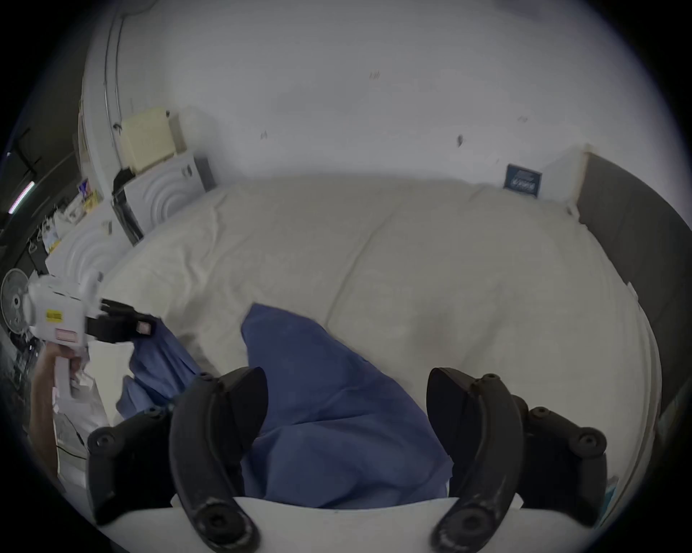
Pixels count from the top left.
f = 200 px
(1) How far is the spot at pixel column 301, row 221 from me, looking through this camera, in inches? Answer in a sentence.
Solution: Looking through the camera, the spot at pixel column 301, row 221 is about 20.1 in away.
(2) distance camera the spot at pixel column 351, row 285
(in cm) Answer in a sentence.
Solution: Looking through the camera, the spot at pixel column 351, row 285 is about 32.3 cm away.
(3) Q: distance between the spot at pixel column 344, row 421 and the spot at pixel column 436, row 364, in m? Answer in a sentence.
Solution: The distance of the spot at pixel column 344, row 421 from the spot at pixel column 436, row 364 is about 0.124 m.
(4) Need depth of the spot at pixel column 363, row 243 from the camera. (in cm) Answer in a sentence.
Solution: The spot at pixel column 363, row 243 appears at a camera distance of 40.4 cm.
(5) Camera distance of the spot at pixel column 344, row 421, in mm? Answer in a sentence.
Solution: From the lens, the spot at pixel column 344, row 421 is about 158 mm away.
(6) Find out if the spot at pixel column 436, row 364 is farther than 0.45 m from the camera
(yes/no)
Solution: no
